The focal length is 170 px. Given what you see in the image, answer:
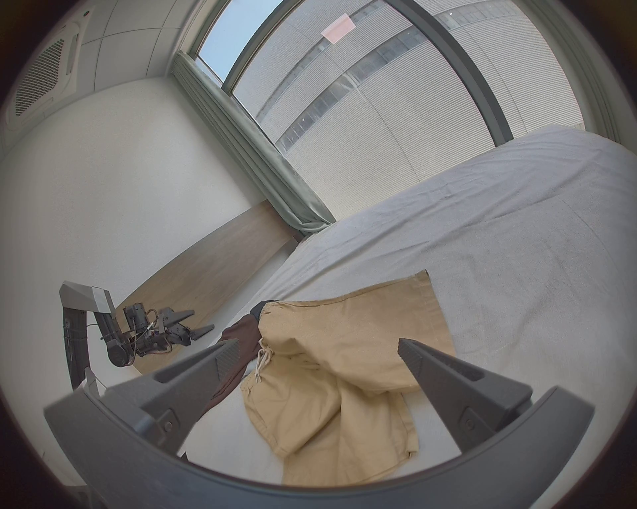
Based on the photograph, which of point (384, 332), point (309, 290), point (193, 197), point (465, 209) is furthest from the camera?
point (193, 197)

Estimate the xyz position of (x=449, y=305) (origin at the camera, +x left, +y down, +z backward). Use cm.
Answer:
(-21.3, 8.2, -23.2)

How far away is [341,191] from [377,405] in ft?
4.270

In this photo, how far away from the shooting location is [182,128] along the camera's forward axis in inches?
41.03

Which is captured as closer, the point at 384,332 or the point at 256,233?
the point at 384,332

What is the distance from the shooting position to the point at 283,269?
3.602 ft

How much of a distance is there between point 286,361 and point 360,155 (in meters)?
1.232

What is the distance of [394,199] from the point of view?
2.910 feet

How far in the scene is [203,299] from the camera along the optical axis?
0.849 metres

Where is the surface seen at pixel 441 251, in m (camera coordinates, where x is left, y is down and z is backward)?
(-0.281, -0.009, -0.341)

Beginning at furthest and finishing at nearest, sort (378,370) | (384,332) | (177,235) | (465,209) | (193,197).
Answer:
(193,197) → (177,235) → (465,209) → (384,332) → (378,370)

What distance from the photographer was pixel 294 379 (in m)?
0.301

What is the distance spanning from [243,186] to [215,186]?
0.237 meters

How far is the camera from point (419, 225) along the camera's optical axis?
0.494 metres

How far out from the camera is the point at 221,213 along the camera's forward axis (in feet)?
3.780

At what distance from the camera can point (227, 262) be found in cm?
101.7

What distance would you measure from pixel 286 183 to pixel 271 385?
1.265 meters

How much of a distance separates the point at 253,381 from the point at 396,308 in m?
0.380

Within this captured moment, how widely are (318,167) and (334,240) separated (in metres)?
0.671

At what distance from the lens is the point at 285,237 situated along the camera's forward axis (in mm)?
1391

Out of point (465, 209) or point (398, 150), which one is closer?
point (465, 209)

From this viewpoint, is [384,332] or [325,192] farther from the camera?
[325,192]

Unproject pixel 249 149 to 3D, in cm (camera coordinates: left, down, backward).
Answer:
(54.4, -83.3, -118.0)
